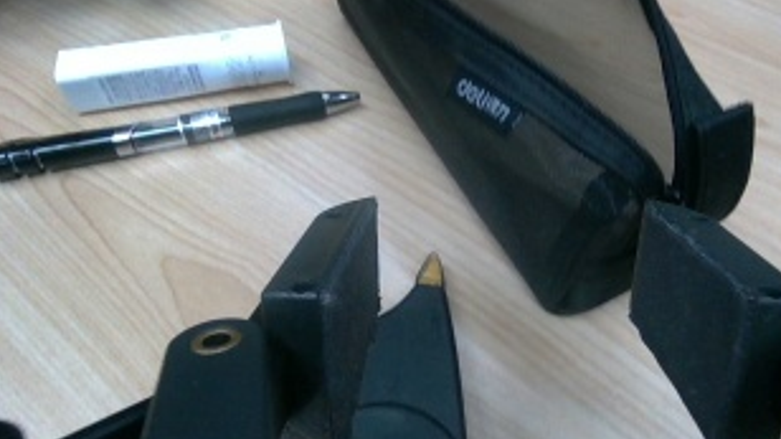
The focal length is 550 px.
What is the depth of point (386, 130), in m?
0.24
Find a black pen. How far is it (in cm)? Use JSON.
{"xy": [155, 135], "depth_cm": 21.3}
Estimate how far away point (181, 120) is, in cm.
21.5
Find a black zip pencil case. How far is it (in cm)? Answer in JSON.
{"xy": [551, 128], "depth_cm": 15.0}
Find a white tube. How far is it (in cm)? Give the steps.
Pixel: (176, 67)
Opposite edges: (57, 83), (288, 53)
Apparent size = √((288 - 57)² + (83 - 53)²) = 233 px
Real size ≈ 8.9 cm
Depth = focal length × real size / apparent size = 550 × 8.9 / 233 = 21.0 cm
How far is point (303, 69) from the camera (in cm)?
25.7
